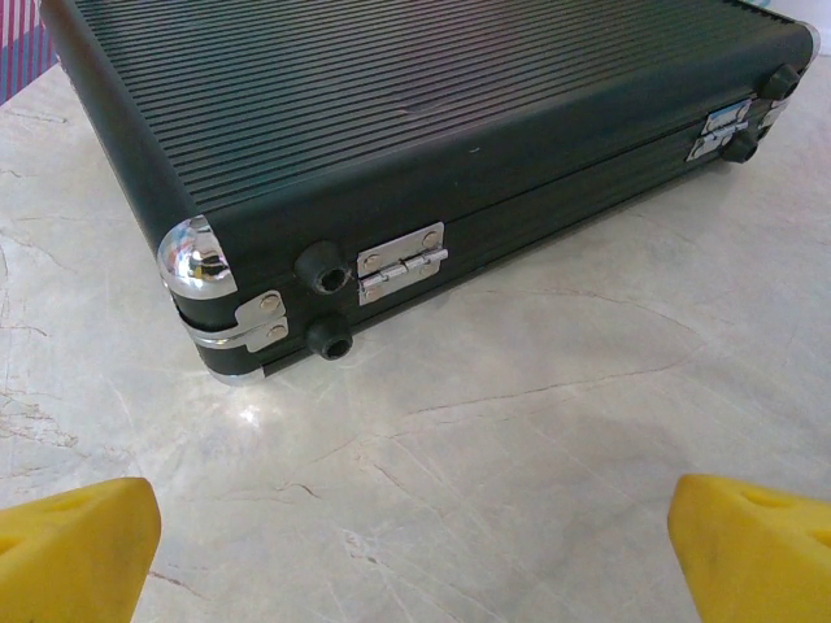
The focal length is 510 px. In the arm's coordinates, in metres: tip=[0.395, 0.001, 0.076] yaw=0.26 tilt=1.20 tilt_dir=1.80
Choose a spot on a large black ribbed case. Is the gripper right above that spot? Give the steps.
Large black ribbed case: at (429, 117)
Where the gripper would land: (397, 593)
Offset right in the picture ≈ 0.006 m
Offset up in the picture ≈ 0.121 m
Picture right, in the arm's axes = (cos(yaw), sin(yaw)) = (cos(0.26), sin(0.26)) = (0.966, 0.257)
Picture up, in the arm's axes = (-sin(yaw), cos(yaw)) = (-0.257, 0.966)
Move = offset right × picture right + offset up × picture up = 0.006 × (0.966, 0.257) + 0.121 × (-0.257, 0.966) = (-0.025, 0.118) m
Goal = tip + move = (0.395, 0.001) + (-0.025, 0.118) = (0.370, 0.119) m
Length of the move = √((-0.025)² + 0.118²) = 0.121 m
Lined up (within 0.02 m)? 0.121 ≥ 0.02, so no
